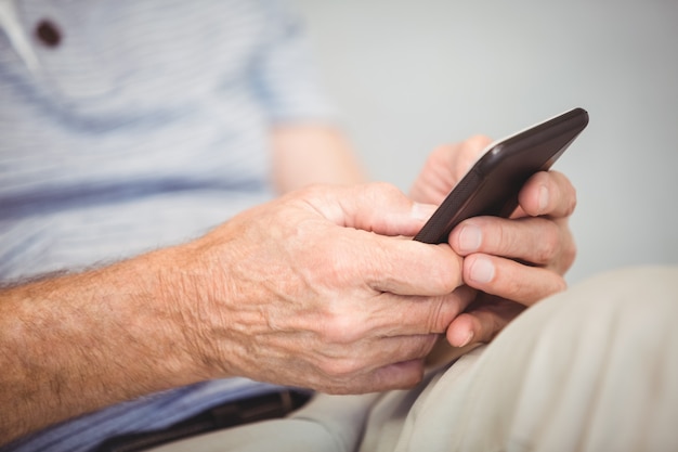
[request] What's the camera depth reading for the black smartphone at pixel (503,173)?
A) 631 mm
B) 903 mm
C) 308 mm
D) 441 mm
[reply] D) 441 mm
